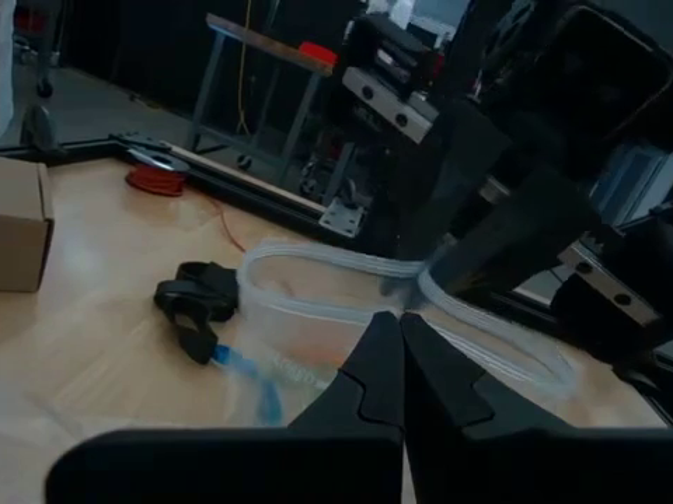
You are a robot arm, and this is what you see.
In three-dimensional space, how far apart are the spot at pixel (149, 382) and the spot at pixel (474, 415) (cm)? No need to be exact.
around 24 cm
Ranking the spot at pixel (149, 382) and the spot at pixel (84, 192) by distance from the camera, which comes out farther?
the spot at pixel (84, 192)
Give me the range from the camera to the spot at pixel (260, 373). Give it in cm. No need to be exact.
around 30 cm
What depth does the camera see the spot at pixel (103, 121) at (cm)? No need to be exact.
around 325 cm
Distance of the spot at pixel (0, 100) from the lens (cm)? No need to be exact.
around 121 cm
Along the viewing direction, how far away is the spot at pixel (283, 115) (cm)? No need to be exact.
around 357 cm
